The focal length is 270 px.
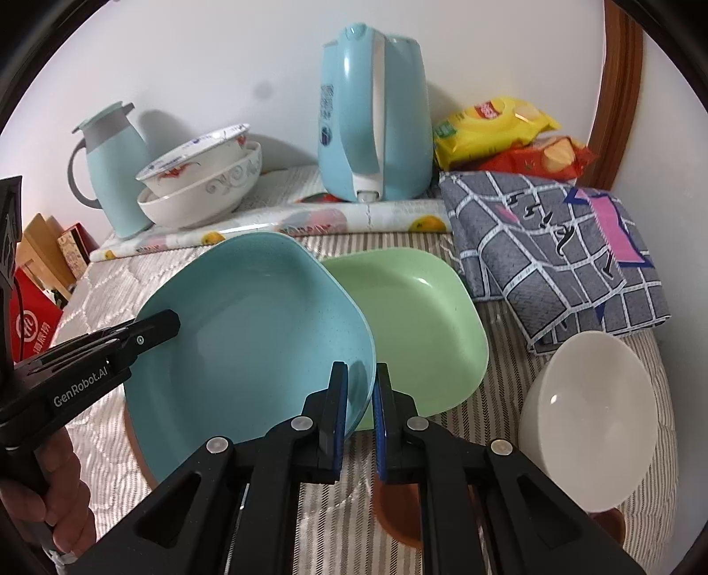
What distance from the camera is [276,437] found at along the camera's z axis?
0.07 meters

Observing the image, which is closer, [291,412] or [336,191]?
[291,412]

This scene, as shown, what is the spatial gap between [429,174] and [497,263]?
173 mm

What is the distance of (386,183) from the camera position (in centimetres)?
27.8

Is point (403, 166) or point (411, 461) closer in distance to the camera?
point (411, 461)

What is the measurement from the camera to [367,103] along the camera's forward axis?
0.566ft

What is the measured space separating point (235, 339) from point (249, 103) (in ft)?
1.26

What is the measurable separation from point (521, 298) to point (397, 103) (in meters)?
0.22

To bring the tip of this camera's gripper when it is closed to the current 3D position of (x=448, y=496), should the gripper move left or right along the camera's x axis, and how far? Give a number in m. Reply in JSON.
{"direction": "right", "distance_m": 0.019}

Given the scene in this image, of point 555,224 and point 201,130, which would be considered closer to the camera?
point 555,224

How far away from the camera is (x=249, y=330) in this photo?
0.532 ft

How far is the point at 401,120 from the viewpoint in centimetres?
23.4

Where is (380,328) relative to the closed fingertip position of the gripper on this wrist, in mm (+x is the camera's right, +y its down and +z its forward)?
(16, -14, 91)

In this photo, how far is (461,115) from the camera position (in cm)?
29.8

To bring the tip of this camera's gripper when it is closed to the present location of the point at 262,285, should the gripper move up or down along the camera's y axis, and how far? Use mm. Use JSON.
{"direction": "up", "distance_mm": 46}

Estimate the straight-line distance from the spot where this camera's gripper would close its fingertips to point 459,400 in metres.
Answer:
0.07

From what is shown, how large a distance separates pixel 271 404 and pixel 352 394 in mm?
57

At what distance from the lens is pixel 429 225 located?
0.27 m

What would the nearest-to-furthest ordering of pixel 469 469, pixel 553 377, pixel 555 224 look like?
pixel 469 469, pixel 553 377, pixel 555 224

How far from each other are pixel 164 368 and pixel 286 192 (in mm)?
294

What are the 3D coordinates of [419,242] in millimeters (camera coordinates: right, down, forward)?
(63, -61, 276)

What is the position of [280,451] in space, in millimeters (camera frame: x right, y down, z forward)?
(-21, 40, 63)

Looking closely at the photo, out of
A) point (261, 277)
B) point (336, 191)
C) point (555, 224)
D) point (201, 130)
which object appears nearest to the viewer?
point (261, 277)

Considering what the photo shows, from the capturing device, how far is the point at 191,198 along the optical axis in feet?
0.83

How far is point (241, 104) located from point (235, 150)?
0.13 meters

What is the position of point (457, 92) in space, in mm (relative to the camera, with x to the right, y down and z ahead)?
(150, -320, 307)

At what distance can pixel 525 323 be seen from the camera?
16.5 centimetres
